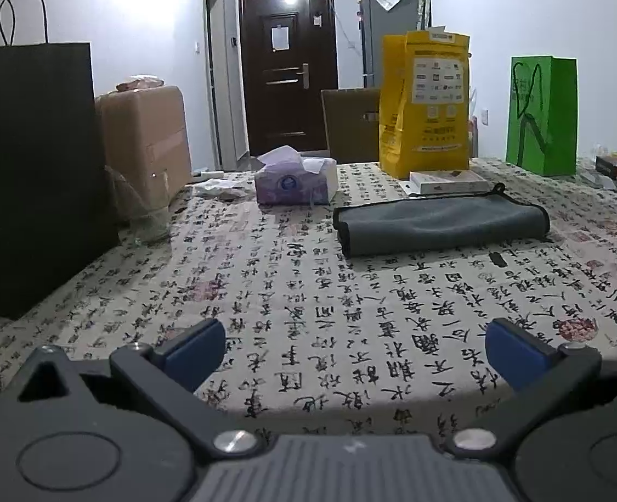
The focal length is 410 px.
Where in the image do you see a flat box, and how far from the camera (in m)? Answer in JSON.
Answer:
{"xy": [447, 183], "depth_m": 0.707}

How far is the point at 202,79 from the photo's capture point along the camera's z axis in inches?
133.60

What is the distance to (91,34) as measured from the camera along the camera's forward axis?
98.98 inches

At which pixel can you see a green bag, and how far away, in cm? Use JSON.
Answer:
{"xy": [543, 113], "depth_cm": 75.0}

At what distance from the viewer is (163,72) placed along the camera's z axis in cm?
273.0

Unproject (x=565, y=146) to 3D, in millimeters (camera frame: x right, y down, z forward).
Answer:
(565, -226, 758)

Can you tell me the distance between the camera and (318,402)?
0.29 m

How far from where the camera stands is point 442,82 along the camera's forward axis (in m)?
0.73

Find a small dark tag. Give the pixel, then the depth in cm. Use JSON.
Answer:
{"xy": [497, 259], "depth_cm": 46.3}

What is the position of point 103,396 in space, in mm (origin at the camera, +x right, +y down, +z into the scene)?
(-50, 36, 87)

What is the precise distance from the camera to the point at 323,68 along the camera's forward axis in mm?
4567

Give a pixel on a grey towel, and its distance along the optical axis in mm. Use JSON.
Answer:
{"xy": [441, 223], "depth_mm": 542}

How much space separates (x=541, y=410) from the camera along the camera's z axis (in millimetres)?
63

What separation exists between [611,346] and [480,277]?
0.574 feet

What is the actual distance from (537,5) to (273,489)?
1847mm

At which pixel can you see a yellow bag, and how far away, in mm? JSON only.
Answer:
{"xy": [425, 102], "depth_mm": 752}

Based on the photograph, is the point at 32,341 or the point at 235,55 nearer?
the point at 32,341

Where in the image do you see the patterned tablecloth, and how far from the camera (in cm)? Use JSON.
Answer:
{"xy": [359, 311], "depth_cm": 39.9}

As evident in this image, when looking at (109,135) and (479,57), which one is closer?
(109,135)

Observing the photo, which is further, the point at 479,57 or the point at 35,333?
the point at 479,57

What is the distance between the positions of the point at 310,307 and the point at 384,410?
0.15 meters

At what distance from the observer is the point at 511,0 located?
4.854 feet

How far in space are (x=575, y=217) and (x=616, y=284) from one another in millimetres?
234
